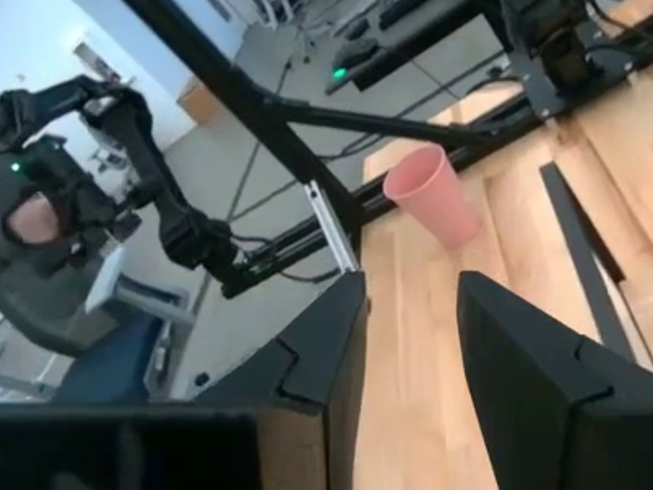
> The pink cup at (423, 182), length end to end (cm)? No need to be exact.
Around 12 centimetres
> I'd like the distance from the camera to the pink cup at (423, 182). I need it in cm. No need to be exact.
Around 64 centimetres
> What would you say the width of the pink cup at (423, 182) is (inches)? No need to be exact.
Around 3 inches
